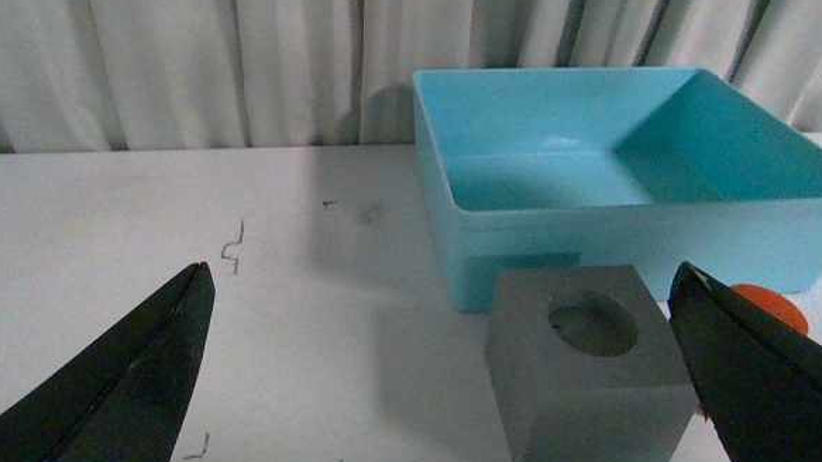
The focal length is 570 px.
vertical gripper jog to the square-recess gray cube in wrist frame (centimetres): 17.6 down
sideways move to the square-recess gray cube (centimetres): 10.0 right
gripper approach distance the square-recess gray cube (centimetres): 10.6
